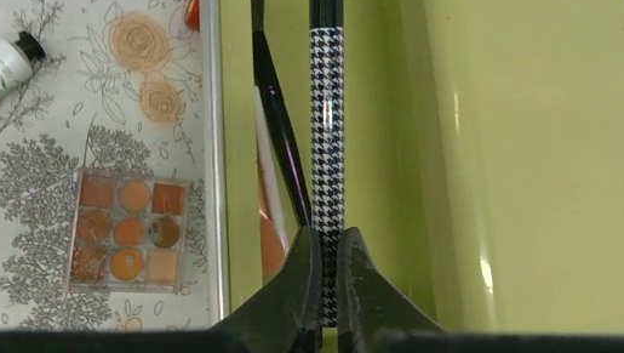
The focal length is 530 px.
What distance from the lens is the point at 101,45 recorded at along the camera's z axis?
330 mm

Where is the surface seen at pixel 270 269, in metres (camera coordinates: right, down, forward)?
(-0.021, 0.049, 0.275)

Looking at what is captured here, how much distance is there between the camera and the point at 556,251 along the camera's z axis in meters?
0.247

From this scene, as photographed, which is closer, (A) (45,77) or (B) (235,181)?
(B) (235,181)

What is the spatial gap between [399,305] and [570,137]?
21.3cm

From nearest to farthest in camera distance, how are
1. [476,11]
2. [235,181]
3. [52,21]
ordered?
[235,181], [476,11], [52,21]

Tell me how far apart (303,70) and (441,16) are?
0.096m

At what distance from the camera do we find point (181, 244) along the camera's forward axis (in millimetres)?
334

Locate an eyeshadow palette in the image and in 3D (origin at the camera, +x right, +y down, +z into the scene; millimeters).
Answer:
[125,231], at (-110, 32, 314)

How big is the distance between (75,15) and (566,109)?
0.948 ft

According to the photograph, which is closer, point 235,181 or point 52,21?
point 235,181

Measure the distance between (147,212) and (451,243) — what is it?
0.186 metres

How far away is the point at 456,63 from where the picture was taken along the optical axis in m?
0.242

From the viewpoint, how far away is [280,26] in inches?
12.20

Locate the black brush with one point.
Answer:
(275, 120)

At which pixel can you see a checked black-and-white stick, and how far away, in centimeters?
(325, 60), 14.0 centimeters

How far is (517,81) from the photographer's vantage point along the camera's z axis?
0.828ft

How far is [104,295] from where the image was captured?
0.311 meters

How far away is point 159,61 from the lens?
1.143 feet

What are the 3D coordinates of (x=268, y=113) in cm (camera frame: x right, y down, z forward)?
(-2.4, -3.5, 29.5)
